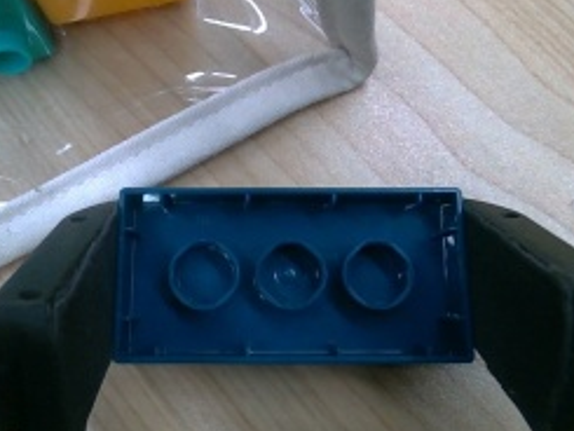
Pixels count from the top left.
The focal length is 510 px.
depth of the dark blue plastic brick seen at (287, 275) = 97 mm
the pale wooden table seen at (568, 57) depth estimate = 121 mm
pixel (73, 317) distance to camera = 64 mm
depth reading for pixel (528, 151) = 116 mm
